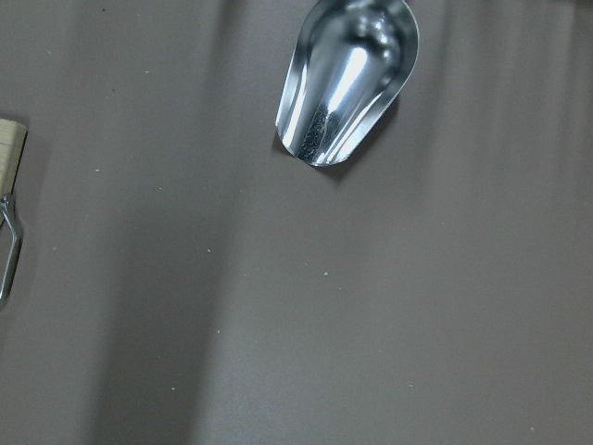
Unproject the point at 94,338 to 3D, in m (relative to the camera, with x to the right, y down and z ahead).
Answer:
(-0.170, 0.098, 0.357)

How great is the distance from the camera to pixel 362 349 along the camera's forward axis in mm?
366

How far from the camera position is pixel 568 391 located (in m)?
0.371

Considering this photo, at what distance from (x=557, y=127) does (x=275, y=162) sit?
255 mm

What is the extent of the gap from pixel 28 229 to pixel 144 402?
0.175m

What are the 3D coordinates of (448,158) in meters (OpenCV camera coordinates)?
(0.134, -0.055, 0.379)

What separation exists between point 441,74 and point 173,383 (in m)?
0.354

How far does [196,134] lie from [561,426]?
404 millimetres

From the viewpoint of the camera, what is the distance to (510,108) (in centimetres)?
38.4

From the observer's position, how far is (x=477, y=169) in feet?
1.244

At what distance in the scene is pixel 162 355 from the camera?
1.177ft

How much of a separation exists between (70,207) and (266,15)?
0.238m

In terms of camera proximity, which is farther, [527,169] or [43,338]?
[527,169]

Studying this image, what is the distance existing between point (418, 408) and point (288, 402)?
0.111 metres

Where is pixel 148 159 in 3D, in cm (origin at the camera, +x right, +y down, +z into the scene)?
(-12.8, -5.3, 36.8)

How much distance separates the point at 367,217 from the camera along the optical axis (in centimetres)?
37.3

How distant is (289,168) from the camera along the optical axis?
0.372 metres

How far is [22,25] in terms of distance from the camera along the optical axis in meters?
0.370

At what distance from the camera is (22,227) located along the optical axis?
1.180 ft
